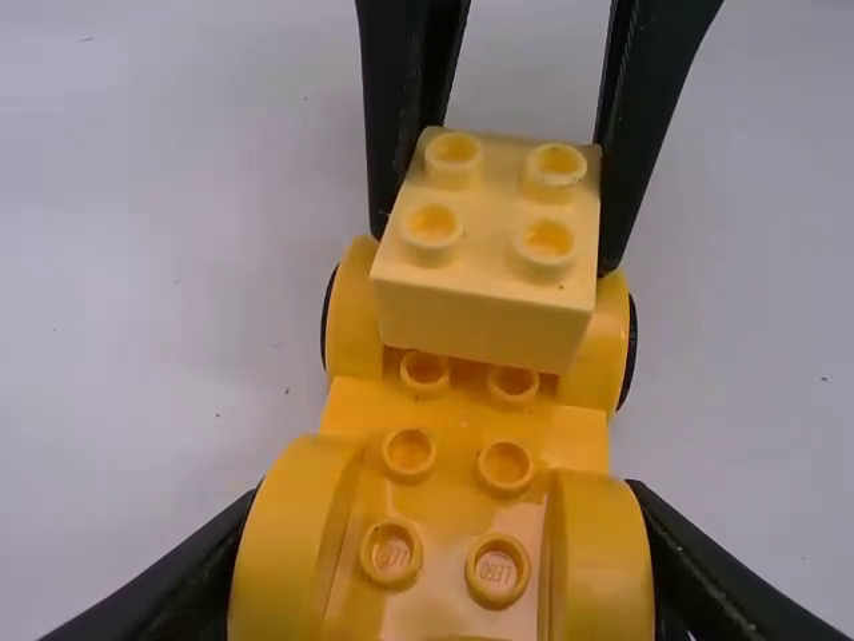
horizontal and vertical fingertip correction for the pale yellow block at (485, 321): Right 0.01 m, up 0.04 m
